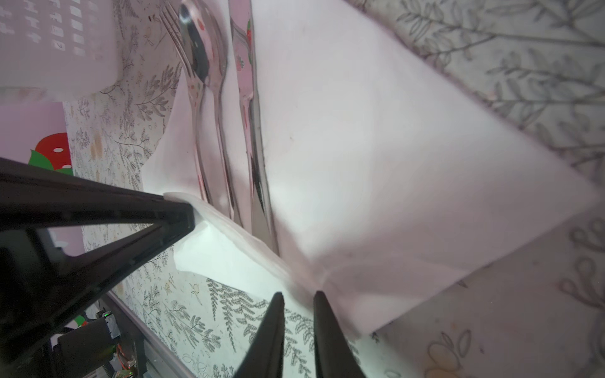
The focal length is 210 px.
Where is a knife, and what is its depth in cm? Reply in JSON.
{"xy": [257, 180], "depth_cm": 11.9}
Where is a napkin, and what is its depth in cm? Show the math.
Pixel: (412, 189)
Opposite edges: (345, 324), (435, 71)
Apparent size = sqrt((435 - 345)^2 + (324 - 71)^2) = 269 px
Actual size: about 10.0 cm
Distance from the camera = focal length * actual size / apparent size = 210 * 10.0 / 269 = 7.8 cm
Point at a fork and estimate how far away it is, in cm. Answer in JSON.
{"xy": [169, 16], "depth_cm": 16.4}
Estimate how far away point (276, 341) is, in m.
0.07
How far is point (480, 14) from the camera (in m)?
0.06
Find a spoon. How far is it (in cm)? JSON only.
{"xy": [200, 32], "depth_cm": 12.4}
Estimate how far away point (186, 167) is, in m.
0.17
